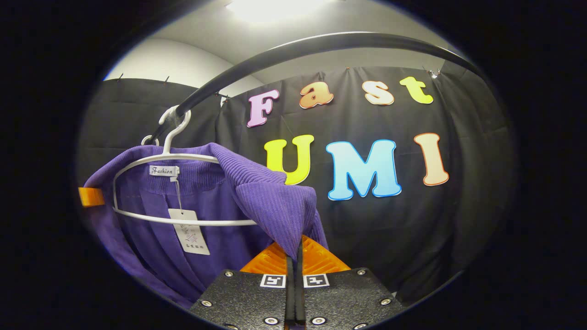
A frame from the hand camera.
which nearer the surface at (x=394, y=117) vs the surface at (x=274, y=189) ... the surface at (x=274, y=189)
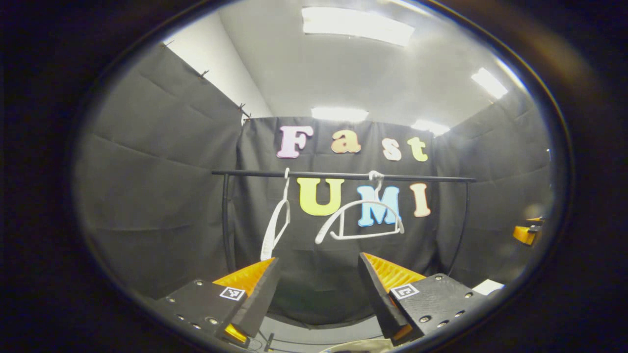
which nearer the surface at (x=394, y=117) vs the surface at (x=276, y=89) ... the surface at (x=276, y=89)
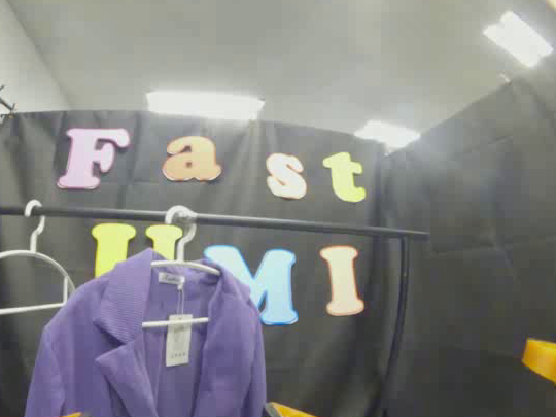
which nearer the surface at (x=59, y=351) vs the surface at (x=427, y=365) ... the surface at (x=59, y=351)
